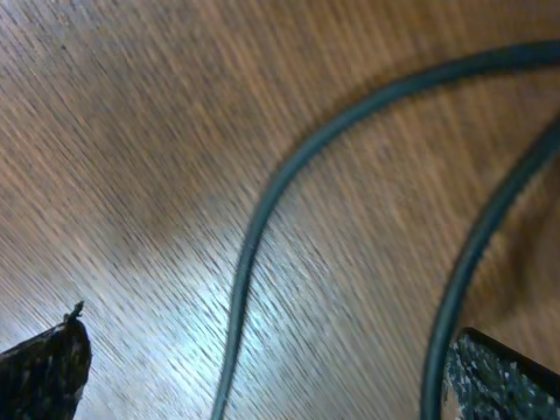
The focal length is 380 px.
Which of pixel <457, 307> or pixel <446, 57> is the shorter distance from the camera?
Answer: pixel <446, 57>
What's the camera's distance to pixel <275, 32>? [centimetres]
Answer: 7.8
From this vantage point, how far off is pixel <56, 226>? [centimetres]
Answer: 10.5
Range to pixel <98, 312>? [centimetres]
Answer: 11.7
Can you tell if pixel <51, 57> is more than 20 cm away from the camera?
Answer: No
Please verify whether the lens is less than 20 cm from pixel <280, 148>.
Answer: Yes
